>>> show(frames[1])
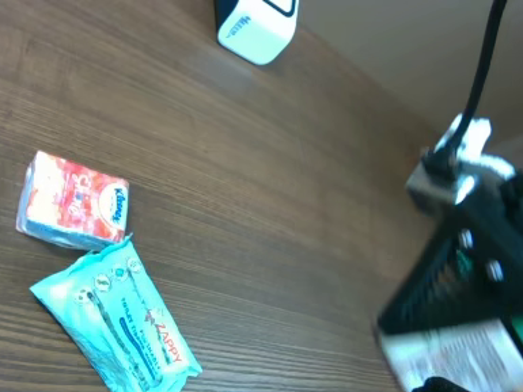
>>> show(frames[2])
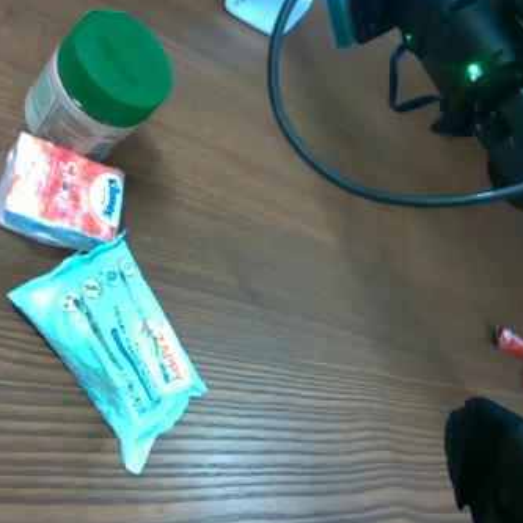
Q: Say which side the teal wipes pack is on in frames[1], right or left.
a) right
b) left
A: b
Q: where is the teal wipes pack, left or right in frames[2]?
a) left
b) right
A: a
